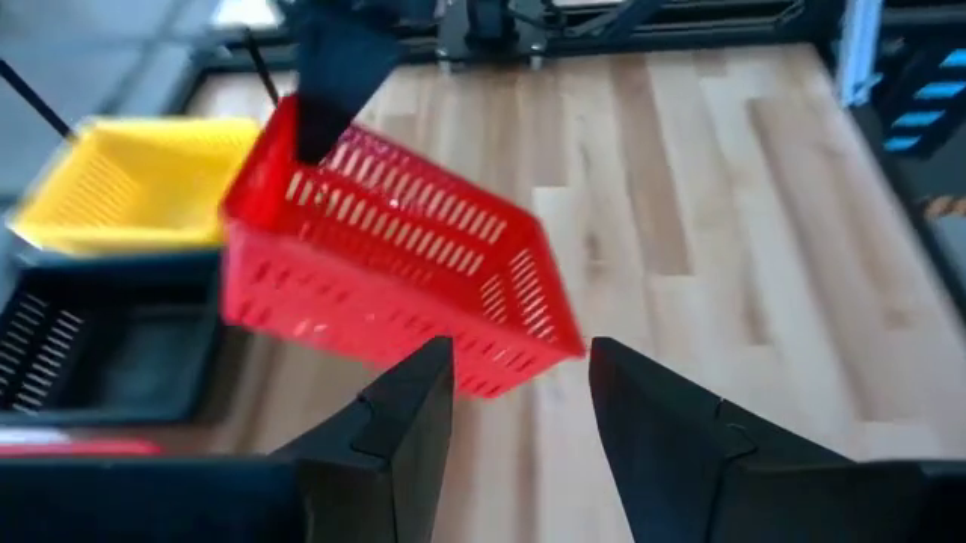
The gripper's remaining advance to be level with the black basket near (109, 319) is 10.6 inches.
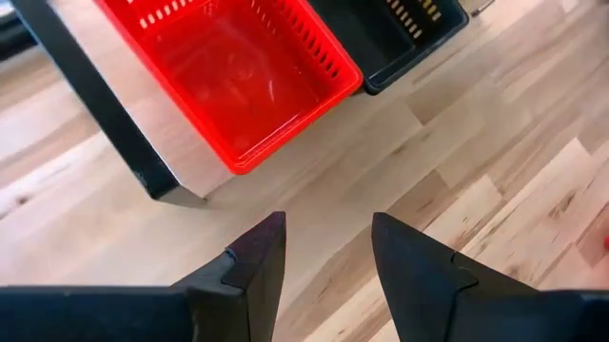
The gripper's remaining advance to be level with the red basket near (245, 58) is 7.8 inches.
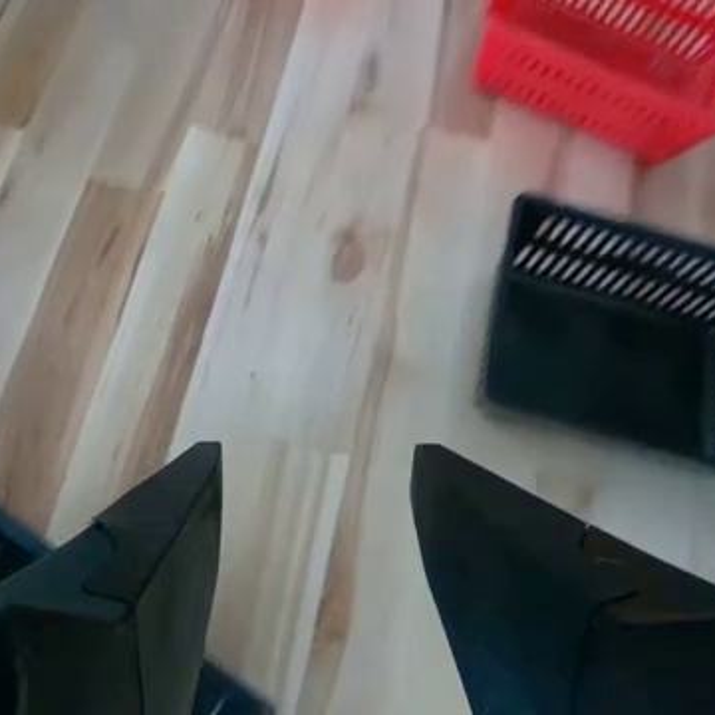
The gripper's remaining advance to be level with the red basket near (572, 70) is 11.5 inches.
